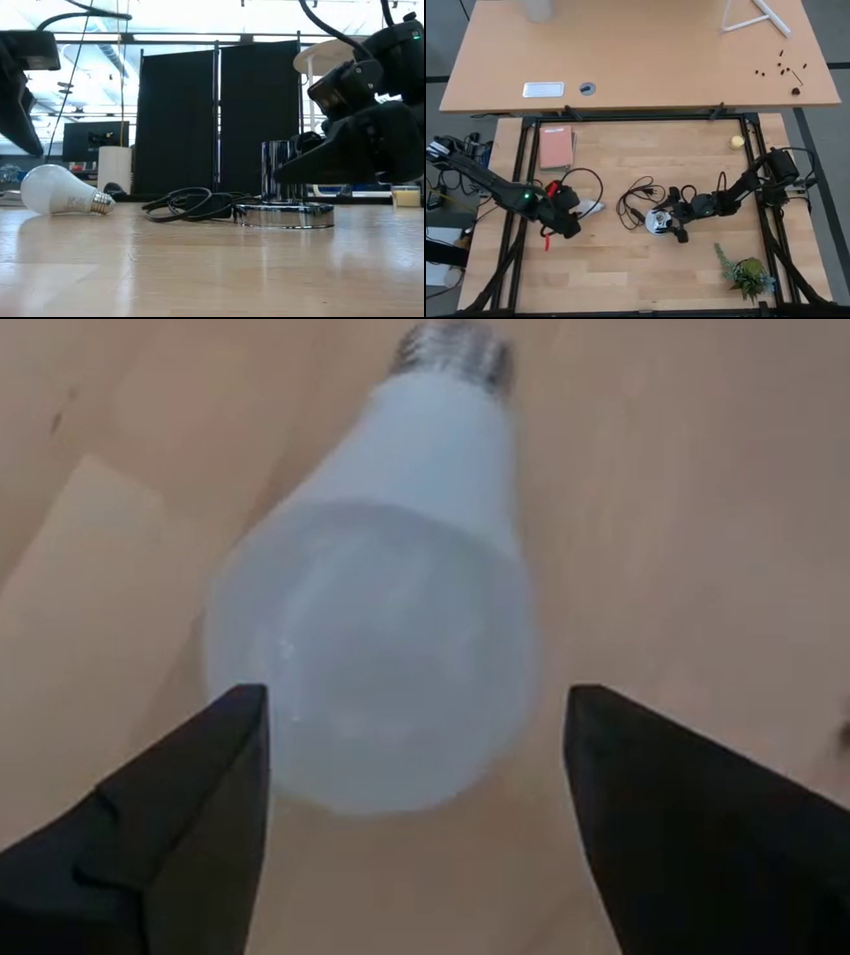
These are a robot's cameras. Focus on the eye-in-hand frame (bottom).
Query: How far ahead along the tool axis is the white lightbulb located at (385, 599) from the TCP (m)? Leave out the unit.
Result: 0.018
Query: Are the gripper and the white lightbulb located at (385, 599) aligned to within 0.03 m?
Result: Yep
